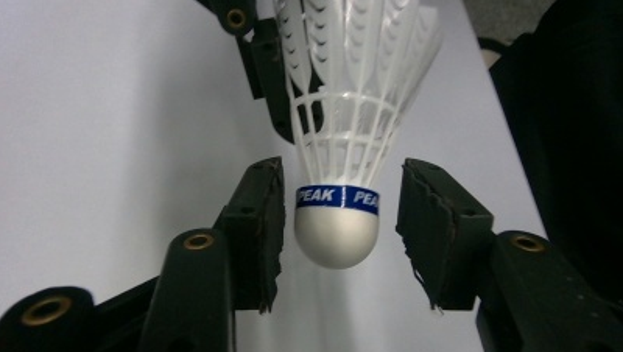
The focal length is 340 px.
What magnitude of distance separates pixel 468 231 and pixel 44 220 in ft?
0.792

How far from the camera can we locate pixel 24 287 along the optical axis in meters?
0.193

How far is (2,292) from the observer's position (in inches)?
7.60

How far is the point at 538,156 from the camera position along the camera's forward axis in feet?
0.709

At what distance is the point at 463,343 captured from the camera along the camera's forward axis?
16.4cm

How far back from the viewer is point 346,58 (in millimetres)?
83

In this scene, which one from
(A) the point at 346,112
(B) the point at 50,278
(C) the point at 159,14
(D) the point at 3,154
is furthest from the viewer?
(C) the point at 159,14

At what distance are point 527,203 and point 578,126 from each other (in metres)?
0.059

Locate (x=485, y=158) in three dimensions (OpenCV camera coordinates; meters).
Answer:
(0.101, -0.010, 0.196)

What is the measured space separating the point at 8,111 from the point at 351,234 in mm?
283

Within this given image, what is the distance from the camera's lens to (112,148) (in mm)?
221

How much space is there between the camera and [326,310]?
175 mm

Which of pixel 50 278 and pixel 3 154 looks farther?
pixel 3 154

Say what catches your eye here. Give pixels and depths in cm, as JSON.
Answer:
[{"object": "shuttlecock", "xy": [338, 221], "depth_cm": 8.3}]

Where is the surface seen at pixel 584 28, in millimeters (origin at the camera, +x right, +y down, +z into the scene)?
(164, -88, 200)

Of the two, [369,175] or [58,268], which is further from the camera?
[58,268]

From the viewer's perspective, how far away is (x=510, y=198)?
0.187 meters

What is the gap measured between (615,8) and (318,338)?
0.247 metres
